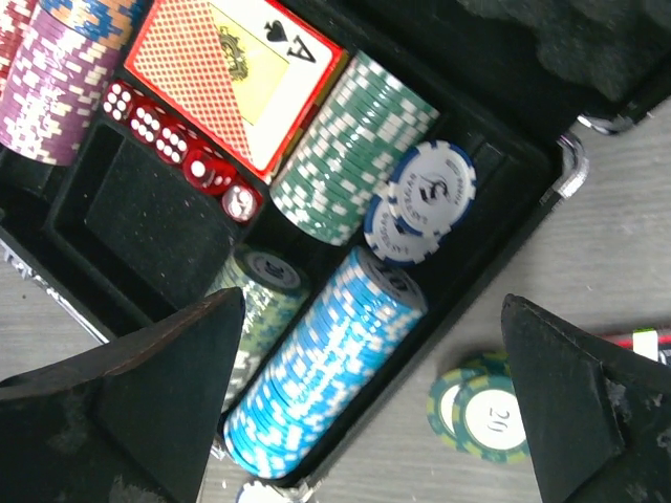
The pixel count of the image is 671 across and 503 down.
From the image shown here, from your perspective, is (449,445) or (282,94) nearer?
(282,94)

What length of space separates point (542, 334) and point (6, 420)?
105 mm

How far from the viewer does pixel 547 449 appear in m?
0.105

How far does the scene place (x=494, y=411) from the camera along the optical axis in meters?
0.187

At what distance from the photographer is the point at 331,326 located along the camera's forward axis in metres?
0.182

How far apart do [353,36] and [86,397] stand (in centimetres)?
15.1

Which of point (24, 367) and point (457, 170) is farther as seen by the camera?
point (24, 367)

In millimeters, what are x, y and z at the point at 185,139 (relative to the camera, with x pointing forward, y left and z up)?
(219, 70, 52)

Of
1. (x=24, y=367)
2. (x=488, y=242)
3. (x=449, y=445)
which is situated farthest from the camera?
(x=24, y=367)

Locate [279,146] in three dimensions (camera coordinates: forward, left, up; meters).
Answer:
(0.201, 0.024, 0.046)

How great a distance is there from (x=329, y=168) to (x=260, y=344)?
0.087 metres

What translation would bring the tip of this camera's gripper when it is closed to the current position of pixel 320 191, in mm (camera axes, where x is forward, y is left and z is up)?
(26, 17, 40)

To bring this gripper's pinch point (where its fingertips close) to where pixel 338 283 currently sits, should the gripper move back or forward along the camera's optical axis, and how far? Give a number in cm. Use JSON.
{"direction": "forward", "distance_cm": 3.4}

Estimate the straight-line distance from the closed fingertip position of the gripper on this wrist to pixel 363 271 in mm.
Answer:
28

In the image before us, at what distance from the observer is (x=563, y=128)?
0.148 metres

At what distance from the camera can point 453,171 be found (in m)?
0.181

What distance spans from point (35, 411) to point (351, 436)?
15.5 cm

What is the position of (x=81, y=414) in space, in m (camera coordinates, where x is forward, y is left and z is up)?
(0.075, 0.040, -0.026)

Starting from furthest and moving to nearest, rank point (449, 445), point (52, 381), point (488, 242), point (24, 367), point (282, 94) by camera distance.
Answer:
point (24, 367) → point (449, 445) → point (282, 94) → point (488, 242) → point (52, 381)

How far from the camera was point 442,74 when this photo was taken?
15.8 cm

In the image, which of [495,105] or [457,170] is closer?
[495,105]

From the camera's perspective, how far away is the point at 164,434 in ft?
0.335

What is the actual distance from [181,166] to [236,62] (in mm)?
56

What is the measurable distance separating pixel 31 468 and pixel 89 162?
0.722ft

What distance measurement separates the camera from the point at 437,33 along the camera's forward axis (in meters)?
0.159

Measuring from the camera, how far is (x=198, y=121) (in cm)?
21.3

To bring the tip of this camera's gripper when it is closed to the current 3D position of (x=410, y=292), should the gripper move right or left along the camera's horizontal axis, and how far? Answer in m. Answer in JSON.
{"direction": "right", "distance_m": 0.021}
